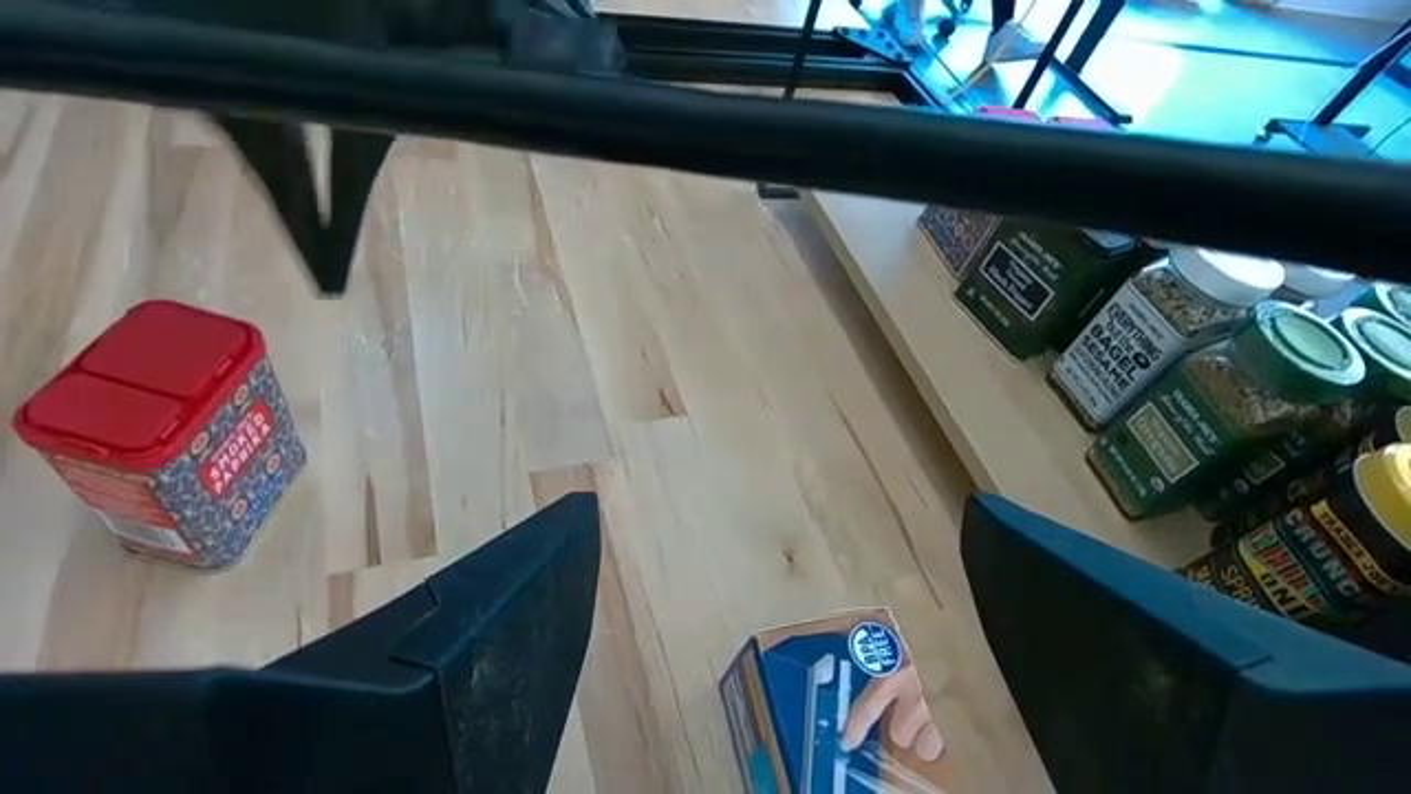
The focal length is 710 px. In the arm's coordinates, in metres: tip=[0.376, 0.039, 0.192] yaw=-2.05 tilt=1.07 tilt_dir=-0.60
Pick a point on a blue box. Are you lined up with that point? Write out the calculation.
Blue box: at (834, 702)
Where the gripper would land, going straight down: below the image
Error right in the image ≈ 0.062 m
Error up in the image ≈ 0.022 m
Image right, in the arm's axes = (cos(yaw), sin(yaw)) = (cos(-2.05), sin(-2.05)) = (-0.461, -0.887)
Image up, in the arm's axes = (-sin(yaw), cos(yaw)) = (0.887, -0.461)
Move = error right · image right + error up · image up = 0.062 · (-0.461, -0.887) + 0.022 · (0.887, -0.461) = (-0.009, -0.065) m
Target = tip + move = (0.376, 0.039) + (-0.009, -0.065) = (0.367, -0.026) m
Distance to move = √((-0.009)² + (-0.065)²) = 0.066 m
Lined up (within 0.02 m)? 0.066 ≥ 0.02, so no
